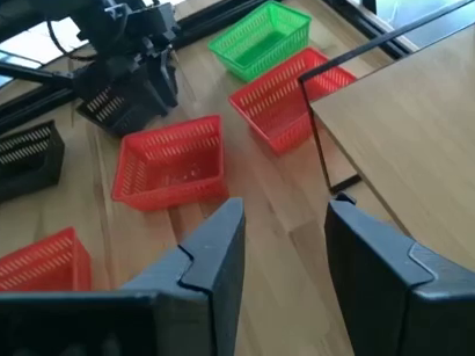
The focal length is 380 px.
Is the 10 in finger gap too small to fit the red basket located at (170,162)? nope
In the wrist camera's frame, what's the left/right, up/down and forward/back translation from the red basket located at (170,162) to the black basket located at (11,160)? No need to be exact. left 12 in; up 0 in; forward 3 in
